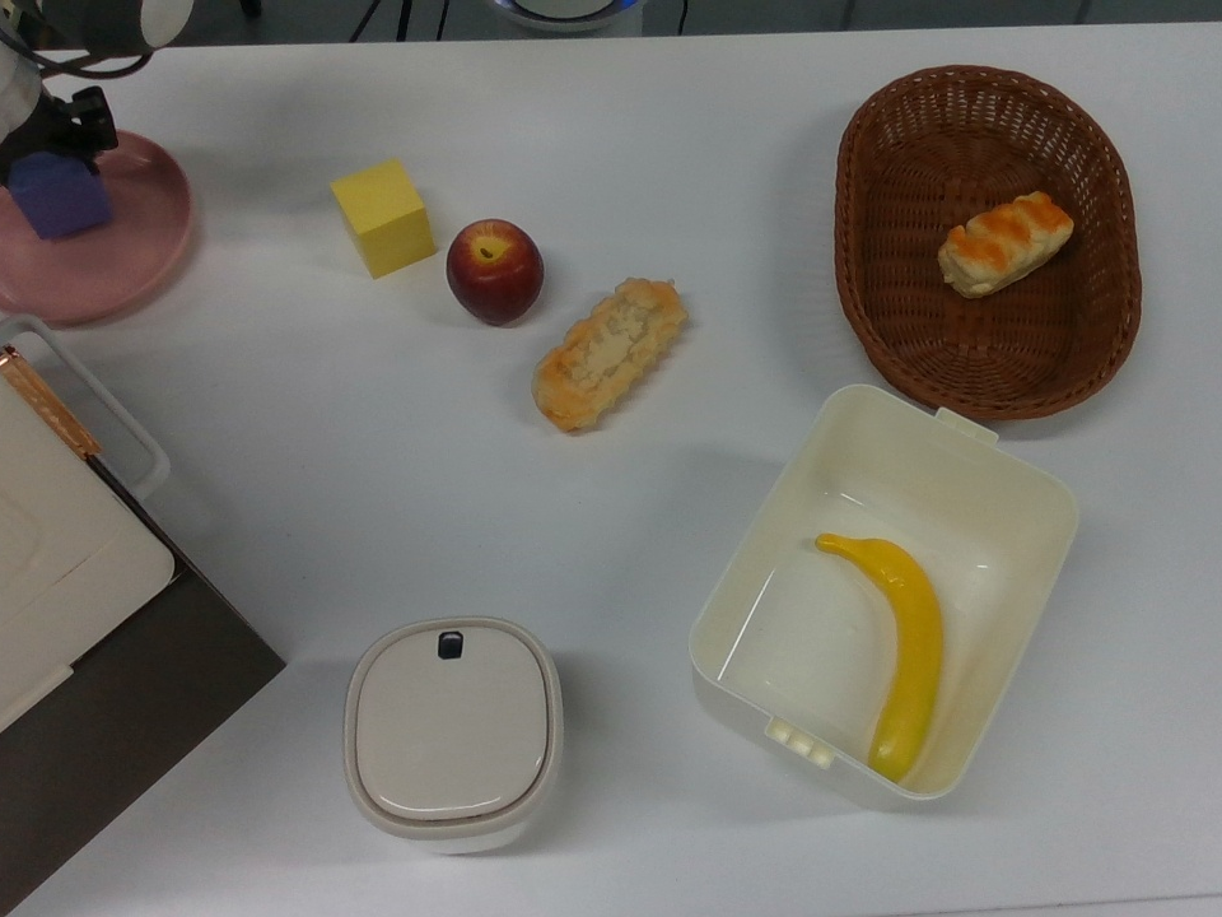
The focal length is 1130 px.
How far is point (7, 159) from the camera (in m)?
0.826
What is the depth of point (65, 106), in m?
0.865
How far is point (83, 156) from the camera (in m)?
0.917
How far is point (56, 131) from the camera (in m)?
0.868
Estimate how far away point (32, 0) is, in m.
0.693
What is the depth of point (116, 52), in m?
0.715
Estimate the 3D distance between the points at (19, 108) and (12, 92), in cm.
2.2
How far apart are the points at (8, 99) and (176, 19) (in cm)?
13.6
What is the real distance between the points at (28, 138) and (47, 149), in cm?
6.0
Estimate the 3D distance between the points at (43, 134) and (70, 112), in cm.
4.7
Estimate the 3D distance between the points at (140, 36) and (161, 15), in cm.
1.8
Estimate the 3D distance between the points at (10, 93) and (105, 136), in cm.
15.4
